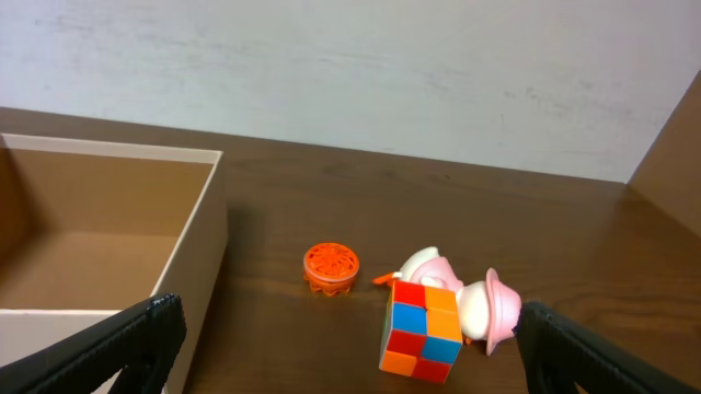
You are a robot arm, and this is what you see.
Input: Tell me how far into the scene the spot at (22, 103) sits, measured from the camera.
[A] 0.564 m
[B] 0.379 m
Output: A
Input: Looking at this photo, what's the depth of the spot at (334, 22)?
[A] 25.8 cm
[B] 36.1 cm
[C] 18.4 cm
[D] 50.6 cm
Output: D
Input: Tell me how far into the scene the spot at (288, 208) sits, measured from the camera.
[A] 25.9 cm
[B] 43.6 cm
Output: B
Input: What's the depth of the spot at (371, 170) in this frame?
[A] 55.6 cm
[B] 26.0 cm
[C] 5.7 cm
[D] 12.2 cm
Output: A
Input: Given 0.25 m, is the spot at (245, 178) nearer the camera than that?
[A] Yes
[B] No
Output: B
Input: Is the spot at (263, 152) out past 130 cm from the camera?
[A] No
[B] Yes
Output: A
